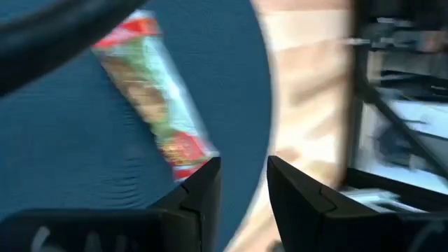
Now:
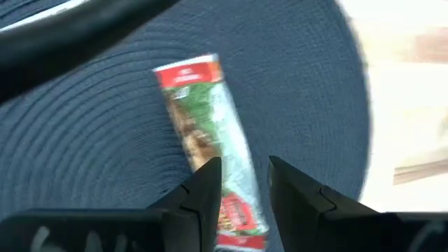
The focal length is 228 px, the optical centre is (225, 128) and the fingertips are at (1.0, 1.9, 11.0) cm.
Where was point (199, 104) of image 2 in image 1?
[136, 59]
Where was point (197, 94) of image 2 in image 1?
[132, 50]
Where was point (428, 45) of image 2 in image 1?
out of view
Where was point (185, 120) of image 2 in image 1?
[124, 74]
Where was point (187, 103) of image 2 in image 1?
[124, 59]
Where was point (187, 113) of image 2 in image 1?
[126, 67]
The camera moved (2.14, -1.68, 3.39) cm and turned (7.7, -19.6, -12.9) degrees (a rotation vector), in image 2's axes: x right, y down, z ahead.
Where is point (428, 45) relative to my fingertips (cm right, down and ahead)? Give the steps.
In image 1: out of view, so can't triangulate
Depth by eye ≈ 22.6 cm
Right of the camera ≈ 20.4 cm
Down from the camera ≈ -8.4 cm
From the fingertips = (right, down, depth) − fingertips = (20.4, -8.4, 22.6) − (1.0, 1.9, 11.0) = (19.4, -10.3, 11.6) cm
Between the fingers? no
